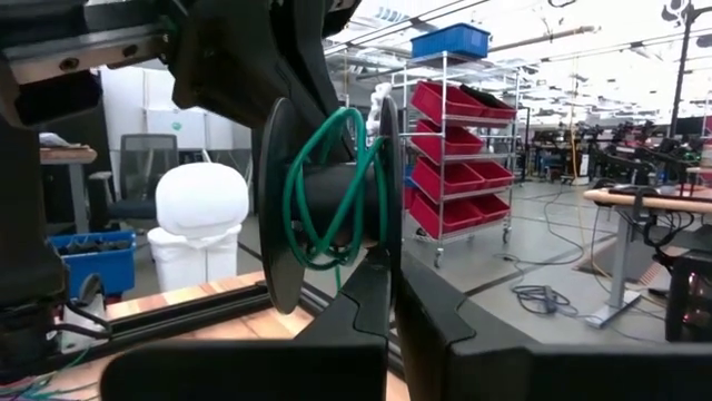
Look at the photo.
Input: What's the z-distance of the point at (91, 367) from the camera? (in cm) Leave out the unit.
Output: 46.2
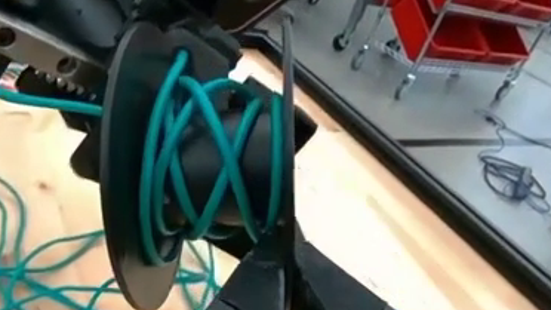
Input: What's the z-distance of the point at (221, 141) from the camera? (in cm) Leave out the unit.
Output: 11.3
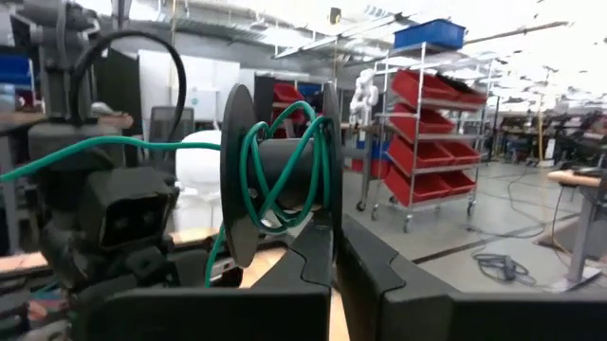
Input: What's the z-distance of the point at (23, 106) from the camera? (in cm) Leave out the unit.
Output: 274.5
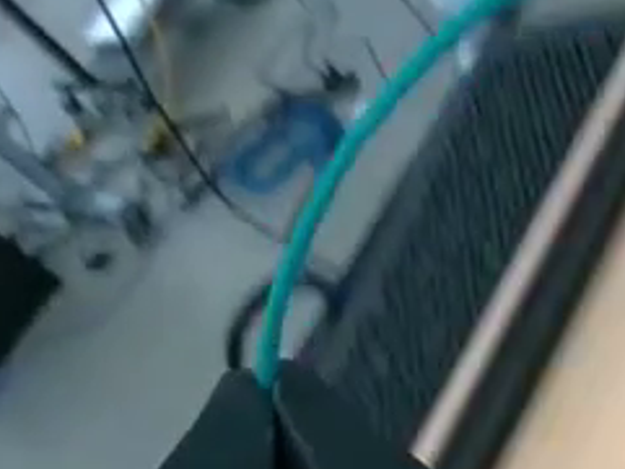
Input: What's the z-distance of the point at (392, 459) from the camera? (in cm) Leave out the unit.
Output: 7.7
